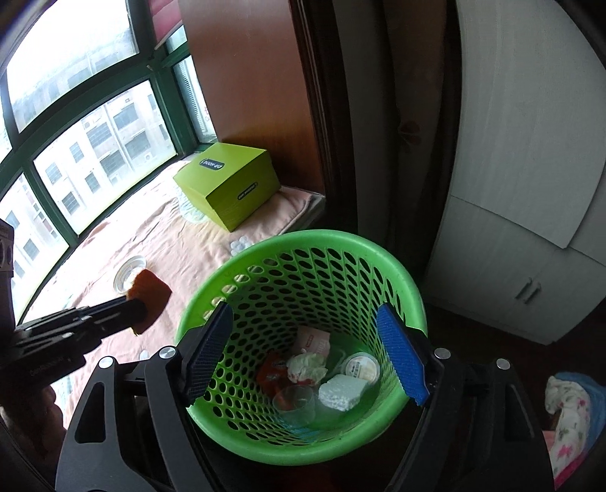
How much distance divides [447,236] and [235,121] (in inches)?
23.39

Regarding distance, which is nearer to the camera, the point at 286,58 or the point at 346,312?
the point at 286,58

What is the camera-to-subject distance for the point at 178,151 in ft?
2.730

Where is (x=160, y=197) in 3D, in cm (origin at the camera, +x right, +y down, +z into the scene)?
(-44.0, -14.4, 60.1)

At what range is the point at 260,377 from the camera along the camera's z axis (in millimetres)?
322

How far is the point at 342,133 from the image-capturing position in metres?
0.367

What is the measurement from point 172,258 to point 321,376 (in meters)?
0.333

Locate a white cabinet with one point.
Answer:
(530, 189)

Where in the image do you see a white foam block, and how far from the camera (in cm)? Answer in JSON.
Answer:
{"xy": [343, 392], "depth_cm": 28.6}

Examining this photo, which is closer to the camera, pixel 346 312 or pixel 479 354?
pixel 346 312

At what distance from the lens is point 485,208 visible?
41.8cm

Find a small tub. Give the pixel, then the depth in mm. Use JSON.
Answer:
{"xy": [360, 367], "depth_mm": 319}

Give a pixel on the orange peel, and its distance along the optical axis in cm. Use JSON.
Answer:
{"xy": [150, 295], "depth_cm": 14.3}

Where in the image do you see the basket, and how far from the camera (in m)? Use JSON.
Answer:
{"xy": [341, 246], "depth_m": 0.288}

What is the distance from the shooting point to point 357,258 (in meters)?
0.278

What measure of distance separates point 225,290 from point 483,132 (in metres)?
0.541

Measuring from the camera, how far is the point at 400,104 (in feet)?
1.553

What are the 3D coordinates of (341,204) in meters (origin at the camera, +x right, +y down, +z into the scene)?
(0.073, -0.080, 0.459)

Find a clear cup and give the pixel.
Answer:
(294, 401)

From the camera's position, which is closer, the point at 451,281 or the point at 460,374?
the point at 460,374

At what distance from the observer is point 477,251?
1.664 feet

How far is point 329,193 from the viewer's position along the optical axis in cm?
42.1

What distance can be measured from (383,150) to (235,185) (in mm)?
395
